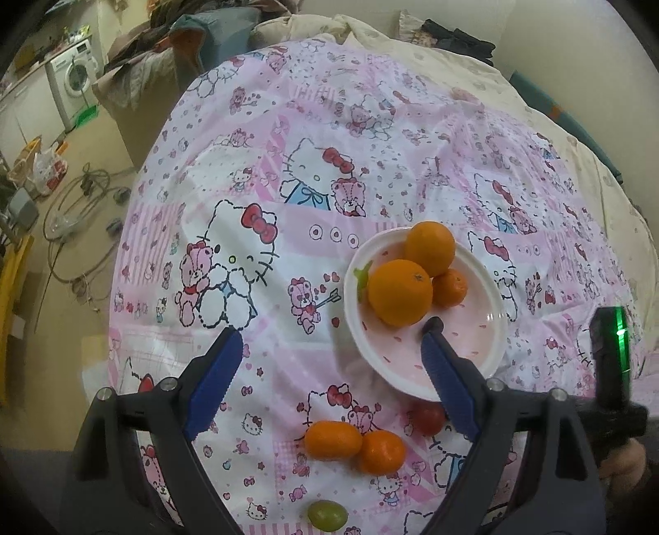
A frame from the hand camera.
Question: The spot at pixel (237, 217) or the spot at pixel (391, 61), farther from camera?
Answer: spot at pixel (391, 61)

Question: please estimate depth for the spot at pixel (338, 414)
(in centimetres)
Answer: 19.2

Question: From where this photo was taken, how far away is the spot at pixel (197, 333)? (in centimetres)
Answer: 18.7

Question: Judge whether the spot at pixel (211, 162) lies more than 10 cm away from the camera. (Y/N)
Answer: Y

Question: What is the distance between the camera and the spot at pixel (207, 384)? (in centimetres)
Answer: 7.4

